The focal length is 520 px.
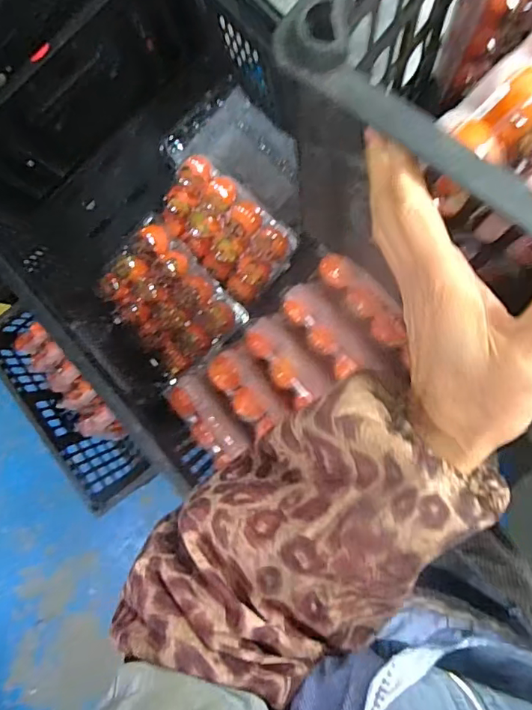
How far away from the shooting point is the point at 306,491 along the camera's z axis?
287 mm

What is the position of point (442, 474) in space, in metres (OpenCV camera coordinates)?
(0.075, 0.049, 0.231)

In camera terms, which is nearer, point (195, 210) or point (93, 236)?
point (195, 210)

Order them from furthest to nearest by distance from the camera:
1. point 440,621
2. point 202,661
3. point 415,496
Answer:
1. point 440,621
2. point 202,661
3. point 415,496

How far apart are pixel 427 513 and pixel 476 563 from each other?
479mm

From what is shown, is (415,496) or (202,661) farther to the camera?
(202,661)

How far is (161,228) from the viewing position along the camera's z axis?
708 mm

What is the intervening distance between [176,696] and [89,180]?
712mm

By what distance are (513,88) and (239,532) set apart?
0.934ft

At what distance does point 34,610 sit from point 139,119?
4.082 ft

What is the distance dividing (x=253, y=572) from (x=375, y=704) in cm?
7.6

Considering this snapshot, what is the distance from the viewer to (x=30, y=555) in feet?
4.599

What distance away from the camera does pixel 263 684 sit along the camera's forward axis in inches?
11.05

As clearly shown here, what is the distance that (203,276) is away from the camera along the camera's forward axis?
69.6 centimetres

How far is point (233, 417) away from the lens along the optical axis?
626 millimetres

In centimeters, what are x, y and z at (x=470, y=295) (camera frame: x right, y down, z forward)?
(8.5, -2.6, 21.9)

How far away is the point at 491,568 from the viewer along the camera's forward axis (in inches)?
25.58

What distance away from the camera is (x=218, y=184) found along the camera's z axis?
25.74 inches

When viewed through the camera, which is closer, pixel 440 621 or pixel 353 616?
pixel 353 616

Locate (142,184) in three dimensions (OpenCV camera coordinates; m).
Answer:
(-0.191, -0.266, 0.785)

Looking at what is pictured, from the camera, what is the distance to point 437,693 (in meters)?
0.273

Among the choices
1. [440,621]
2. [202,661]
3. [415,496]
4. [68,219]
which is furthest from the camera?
[68,219]

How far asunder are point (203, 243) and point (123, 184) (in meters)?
0.183
